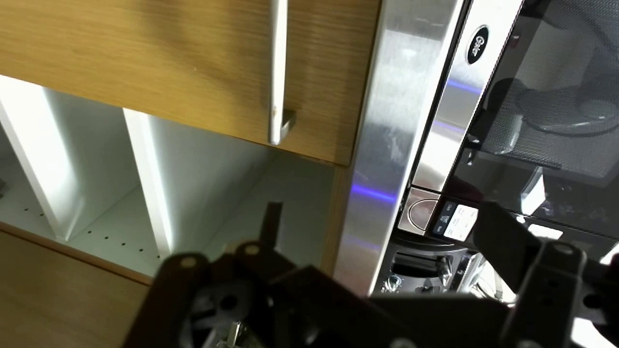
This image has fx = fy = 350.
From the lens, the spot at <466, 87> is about 37.5 cm away.
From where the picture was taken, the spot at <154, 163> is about 39.5 cm away.
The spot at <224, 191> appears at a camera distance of 57.0 cm.
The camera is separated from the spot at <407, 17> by 17.7 cm.
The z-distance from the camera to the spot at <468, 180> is 44.5 cm.
